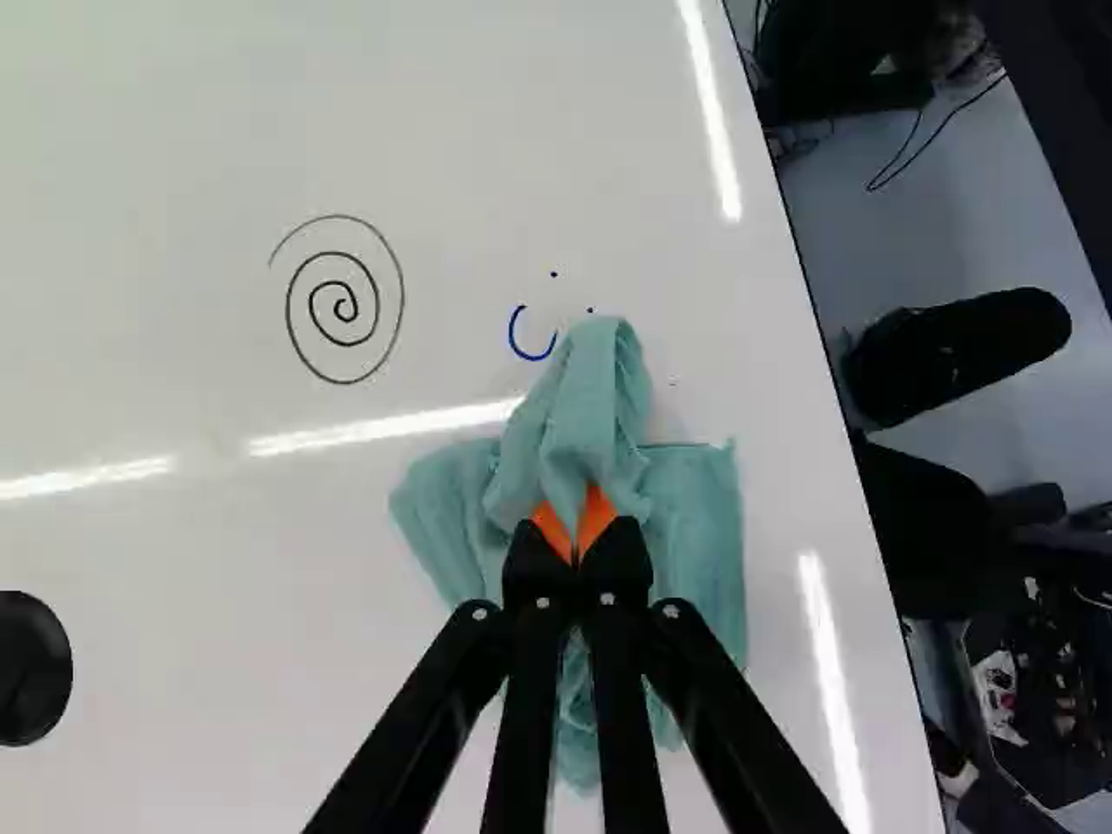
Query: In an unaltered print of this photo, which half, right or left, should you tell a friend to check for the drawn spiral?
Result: left
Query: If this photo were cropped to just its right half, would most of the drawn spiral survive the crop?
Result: no
